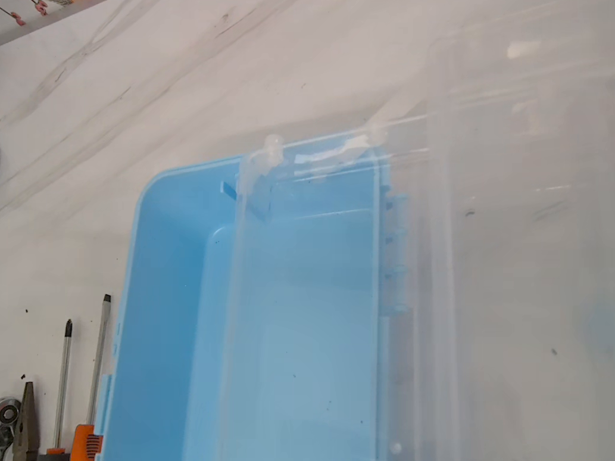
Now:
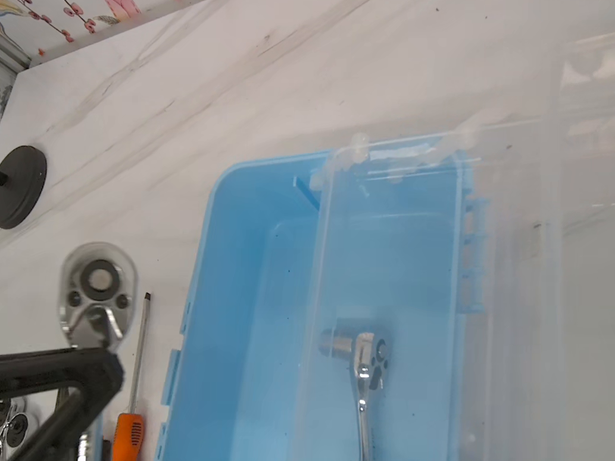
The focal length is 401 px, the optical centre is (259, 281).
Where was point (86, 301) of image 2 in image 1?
moved
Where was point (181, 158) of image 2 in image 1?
[139, 148]
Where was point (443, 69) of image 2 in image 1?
[409, 48]
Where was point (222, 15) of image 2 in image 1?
out of view
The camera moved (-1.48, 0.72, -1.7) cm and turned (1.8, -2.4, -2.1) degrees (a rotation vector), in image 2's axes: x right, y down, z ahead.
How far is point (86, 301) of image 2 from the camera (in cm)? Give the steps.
Match in image 1: it moved, so can't triangulate
Estimated depth ≈ 15.9 cm
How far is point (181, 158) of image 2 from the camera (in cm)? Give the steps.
Match in image 1: (139, 148)
Lens distortion: small, but non-square pixels can throw off triangulation
Estimated depth ≈ 40.4 cm
